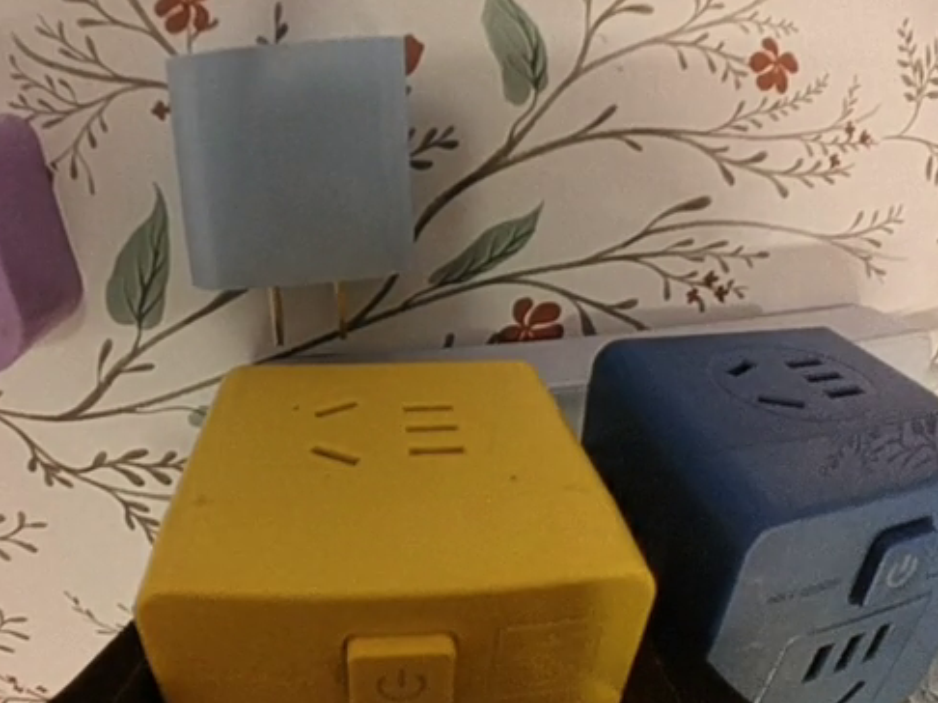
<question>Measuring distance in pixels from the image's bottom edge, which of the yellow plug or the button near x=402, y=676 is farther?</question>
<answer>the yellow plug</answer>
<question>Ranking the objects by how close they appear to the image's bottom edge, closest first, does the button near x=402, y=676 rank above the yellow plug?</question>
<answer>yes</answer>
